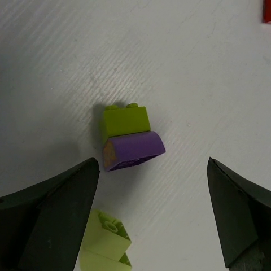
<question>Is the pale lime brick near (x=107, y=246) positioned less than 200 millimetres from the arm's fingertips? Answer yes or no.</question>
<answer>yes</answer>
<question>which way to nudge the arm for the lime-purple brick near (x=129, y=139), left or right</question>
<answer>The answer is left.</answer>
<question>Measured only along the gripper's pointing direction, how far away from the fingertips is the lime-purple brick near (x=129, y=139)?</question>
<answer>Still 1.0 centimetres.</answer>
